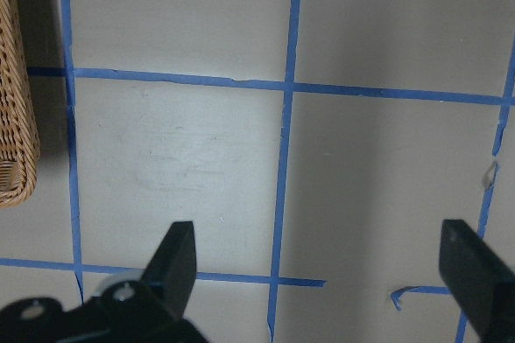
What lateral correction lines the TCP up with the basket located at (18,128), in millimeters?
Left 282 mm
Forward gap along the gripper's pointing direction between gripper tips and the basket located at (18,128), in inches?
9.5 in
